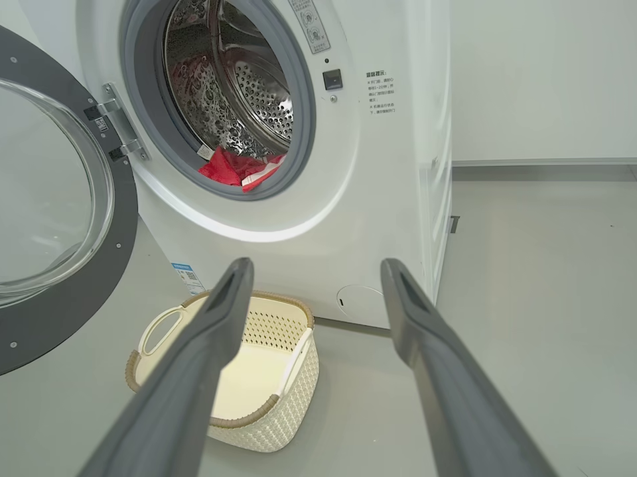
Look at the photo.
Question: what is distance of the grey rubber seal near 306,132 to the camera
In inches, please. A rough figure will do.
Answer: Looks like 16in.

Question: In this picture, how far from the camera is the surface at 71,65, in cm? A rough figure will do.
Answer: Around 45cm.

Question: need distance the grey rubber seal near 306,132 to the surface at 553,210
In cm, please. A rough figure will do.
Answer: I get 65cm.

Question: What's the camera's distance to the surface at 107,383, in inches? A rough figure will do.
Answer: Roughly 25in from the viewpoint.

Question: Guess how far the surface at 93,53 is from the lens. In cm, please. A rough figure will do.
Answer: About 44cm from the camera.

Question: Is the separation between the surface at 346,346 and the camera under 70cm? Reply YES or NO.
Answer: YES

